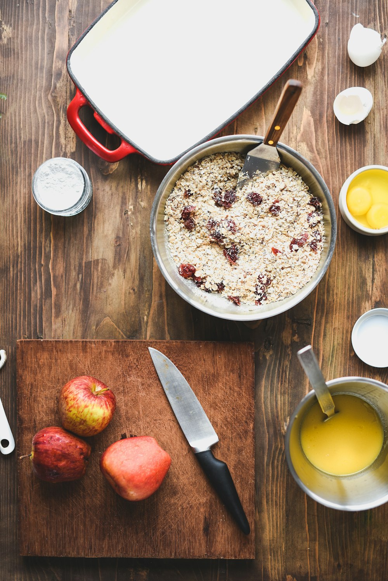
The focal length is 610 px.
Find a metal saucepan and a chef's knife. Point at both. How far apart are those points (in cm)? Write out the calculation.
Metal saucepan: pixel (215, 299), depth ≈ 81.1 cm
Chef's knife: pixel (198, 434), depth ≈ 82.3 cm
Gap in the image plane ≈ 18.5 cm
Depth gap = 82.3 − 81.1 = 1.2 cm
Straight-line distance = √(gap in the image plane² + depth gap²) = √(18.5² + 1.2²) = 18.5 cm
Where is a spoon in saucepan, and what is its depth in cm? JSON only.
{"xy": [316, 380], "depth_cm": 68.8}
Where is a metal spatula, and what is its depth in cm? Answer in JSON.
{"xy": [272, 137], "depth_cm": 75.9}
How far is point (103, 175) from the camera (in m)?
0.857
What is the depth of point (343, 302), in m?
0.852
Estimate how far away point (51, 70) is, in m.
0.860
